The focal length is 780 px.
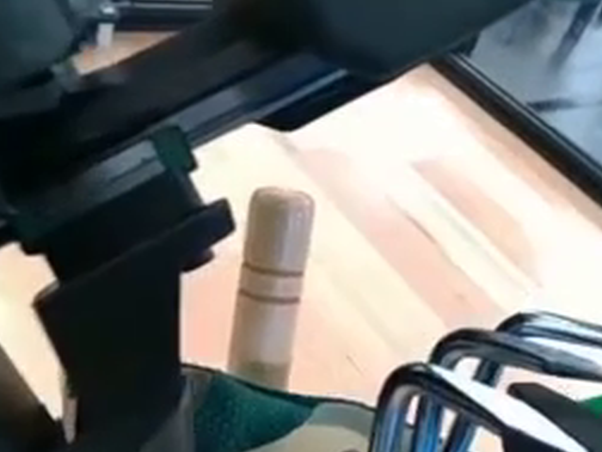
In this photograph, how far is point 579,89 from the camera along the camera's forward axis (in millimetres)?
3276

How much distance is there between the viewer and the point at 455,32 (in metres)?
0.117

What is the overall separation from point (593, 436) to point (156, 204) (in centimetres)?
6.7

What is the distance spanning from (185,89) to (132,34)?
0.498 metres

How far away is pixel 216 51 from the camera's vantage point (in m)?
0.124

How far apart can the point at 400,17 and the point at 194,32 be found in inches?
1.34

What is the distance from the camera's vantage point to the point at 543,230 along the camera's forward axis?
0.557m

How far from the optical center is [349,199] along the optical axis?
51.0 centimetres

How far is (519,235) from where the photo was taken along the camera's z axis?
1.774 feet

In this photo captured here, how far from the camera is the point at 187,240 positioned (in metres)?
0.116

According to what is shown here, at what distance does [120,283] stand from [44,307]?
0.011 meters

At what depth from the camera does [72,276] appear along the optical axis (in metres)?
0.112

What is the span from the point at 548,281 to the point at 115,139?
0.437 metres

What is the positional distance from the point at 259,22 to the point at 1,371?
6.6 cm

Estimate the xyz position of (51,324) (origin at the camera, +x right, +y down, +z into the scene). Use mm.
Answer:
(-36, 14, 112)

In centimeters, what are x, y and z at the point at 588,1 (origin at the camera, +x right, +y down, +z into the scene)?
(135.3, -105.1, 376.3)

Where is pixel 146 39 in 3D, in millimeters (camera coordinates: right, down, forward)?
(-116, -139, 593)

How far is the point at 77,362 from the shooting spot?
4.49 inches
